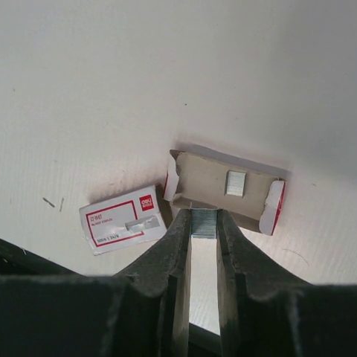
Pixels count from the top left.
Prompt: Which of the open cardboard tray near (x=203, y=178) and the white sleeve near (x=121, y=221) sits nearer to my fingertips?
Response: the open cardboard tray

